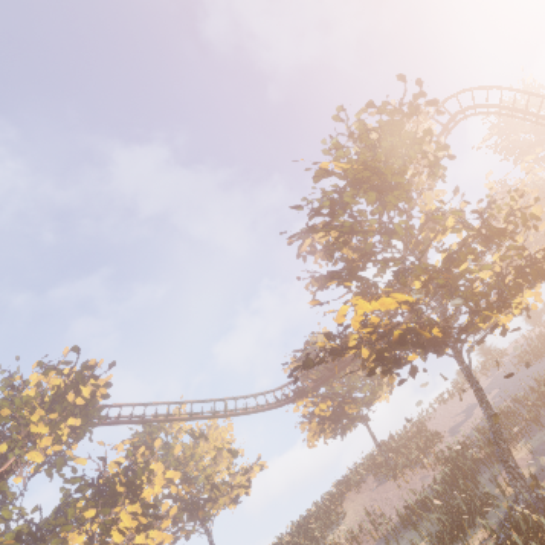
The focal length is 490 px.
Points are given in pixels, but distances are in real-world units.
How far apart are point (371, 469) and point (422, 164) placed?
33.4m

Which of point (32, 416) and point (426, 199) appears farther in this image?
point (32, 416)

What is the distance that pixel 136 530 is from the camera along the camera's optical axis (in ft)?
97.0

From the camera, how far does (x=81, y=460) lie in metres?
29.1

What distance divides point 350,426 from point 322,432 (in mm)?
2354

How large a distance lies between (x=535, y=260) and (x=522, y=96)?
1916 inches

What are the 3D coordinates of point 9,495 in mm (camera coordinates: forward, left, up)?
(29201, 12455, -10559)

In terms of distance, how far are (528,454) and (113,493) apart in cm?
2123

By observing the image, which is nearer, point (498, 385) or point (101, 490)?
point (101, 490)

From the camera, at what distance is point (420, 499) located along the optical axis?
1056 inches

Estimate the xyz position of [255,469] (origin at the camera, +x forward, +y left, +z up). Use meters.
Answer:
(45.07, 0.70, -15.92)

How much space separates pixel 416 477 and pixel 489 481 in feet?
36.4

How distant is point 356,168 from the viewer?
17.3 m

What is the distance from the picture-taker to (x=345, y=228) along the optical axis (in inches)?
733

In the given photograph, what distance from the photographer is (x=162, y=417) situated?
47561 mm

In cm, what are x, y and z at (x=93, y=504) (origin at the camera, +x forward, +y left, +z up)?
(2704, 790, -1050)

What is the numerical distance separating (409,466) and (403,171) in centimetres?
2703

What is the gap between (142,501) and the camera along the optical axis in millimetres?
30155

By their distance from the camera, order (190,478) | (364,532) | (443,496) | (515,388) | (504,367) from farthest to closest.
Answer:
(504,367), (190,478), (515,388), (364,532), (443,496)

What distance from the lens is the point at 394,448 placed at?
146 feet

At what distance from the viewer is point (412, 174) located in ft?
63.0

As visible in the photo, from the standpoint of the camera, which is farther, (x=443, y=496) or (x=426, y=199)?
(x=443, y=496)

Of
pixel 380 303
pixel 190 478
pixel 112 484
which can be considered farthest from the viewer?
pixel 190 478
